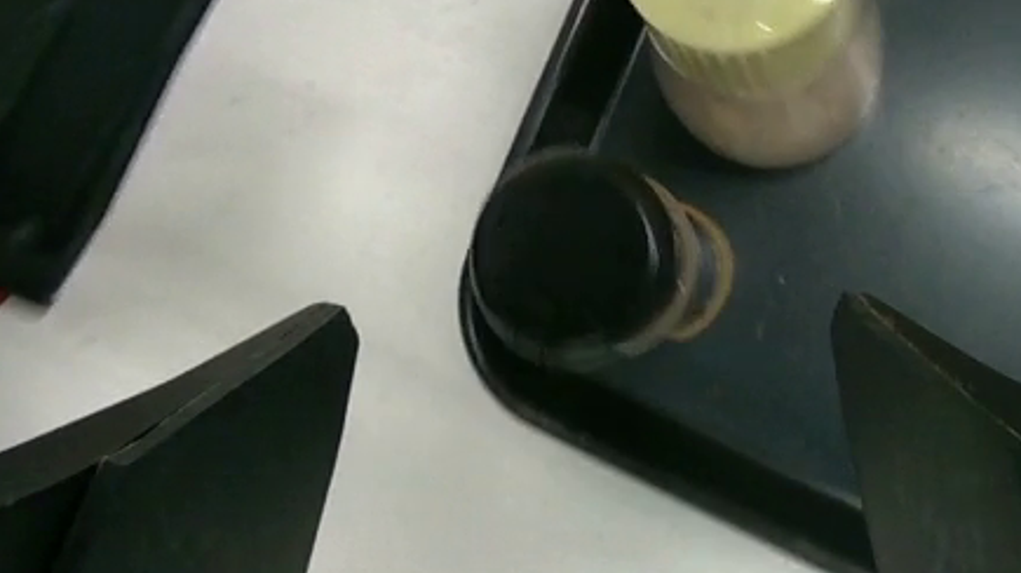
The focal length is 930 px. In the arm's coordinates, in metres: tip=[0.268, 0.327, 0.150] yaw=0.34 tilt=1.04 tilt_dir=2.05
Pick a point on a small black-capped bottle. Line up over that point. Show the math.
Small black-capped bottle: at (594, 268)
Going straight down, the gripper lands at: (627, 324)
Gap right in the image ≈ -0.006 m
Gap up in the image ≈ 0.011 m
Image right, in the arm's axes = (cos(yaw), sin(yaw)) = (cos(0.34), sin(0.34)) = (0.943, 0.333)
Image up, in the arm's axes = (-sin(yaw), cos(yaw)) = (-0.333, 0.943)
Move = gap right × image right + gap up × image up = -0.006 × (0.943, 0.333) + 0.011 × (-0.333, 0.943) = (-0.009, 0.008) m
New position = tip + move = (0.268, 0.327) + (-0.009, 0.008) = (0.259, 0.335) m
Length of the move = √((-0.009)² + 0.008²) = 0.012 m
Lined up before the move (within 0.02 m)? 0.012 < 0.02, so yes
